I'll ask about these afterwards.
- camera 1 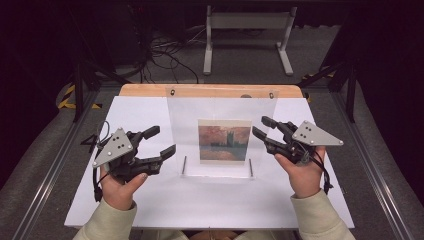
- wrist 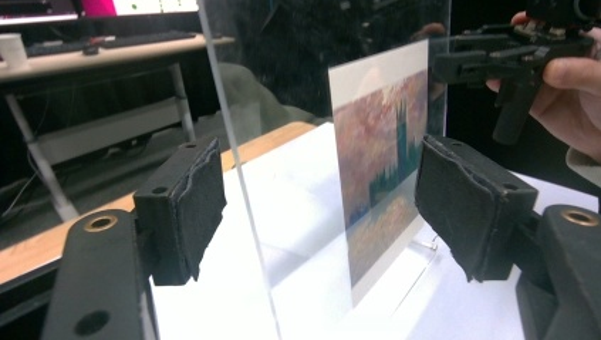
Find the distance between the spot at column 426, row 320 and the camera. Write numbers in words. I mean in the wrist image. thirty centimetres
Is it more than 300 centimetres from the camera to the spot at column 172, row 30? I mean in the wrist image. no
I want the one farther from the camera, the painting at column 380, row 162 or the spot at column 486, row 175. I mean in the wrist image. the painting at column 380, row 162
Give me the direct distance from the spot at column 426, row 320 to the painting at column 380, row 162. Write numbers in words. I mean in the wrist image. eighteen centimetres
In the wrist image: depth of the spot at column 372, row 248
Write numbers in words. twenty-four centimetres
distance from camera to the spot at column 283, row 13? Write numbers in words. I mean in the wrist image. thirteen centimetres
